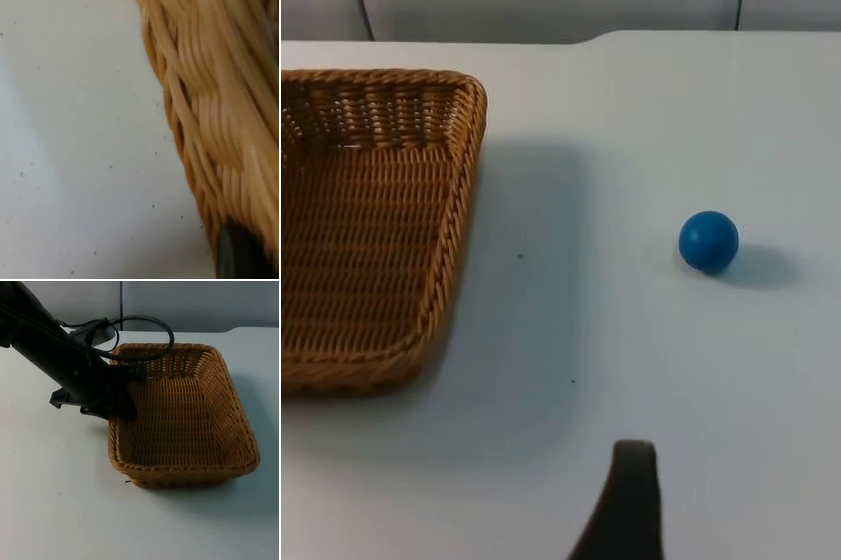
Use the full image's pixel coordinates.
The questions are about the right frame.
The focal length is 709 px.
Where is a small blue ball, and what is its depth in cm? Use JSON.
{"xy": [709, 239], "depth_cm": 49.5}
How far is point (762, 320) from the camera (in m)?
0.494
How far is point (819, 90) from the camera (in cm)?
67.2
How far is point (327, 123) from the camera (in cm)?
59.1
